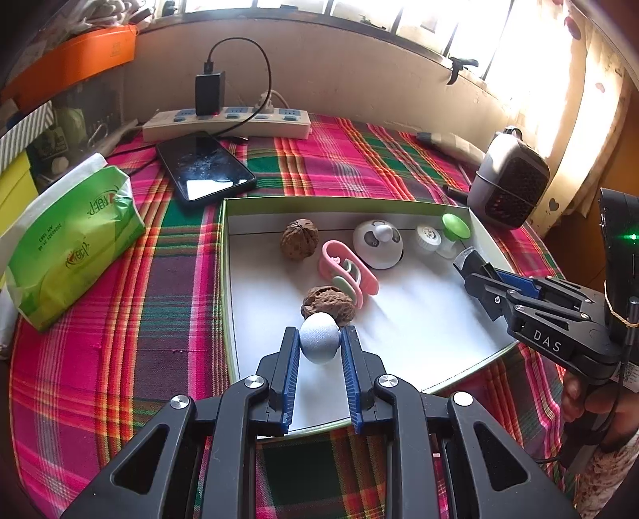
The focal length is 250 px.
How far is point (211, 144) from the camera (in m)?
0.248
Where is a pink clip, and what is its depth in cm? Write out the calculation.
Position in the image: (334, 251)
Edge pixels: (322, 249), (366, 293)
Size in pixels = √((366 - 322)² + (293 - 249)²) = 62 px
Real size ≈ 4.4 cm
Depth = focal length × real size / size in pixels = 250 × 4.4 / 62 = 17.7 cm
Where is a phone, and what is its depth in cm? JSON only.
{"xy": [205, 173], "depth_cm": 21.0}
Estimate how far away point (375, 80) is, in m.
0.383
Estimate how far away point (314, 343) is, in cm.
11.0
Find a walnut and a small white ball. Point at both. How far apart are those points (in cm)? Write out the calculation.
Walnut: pixel (329, 300), depth ≈ 13.4 cm
Small white ball: pixel (318, 332), depth ≈ 11.1 cm
Offset in the image plane ≈ 1.4 cm
Depth offset = 13.4 - 11.1 = 2.3 cm
Total distance = √(offset in the image plane² + depth offset²) = √(1.4² + 2.3²) = 2.7 cm
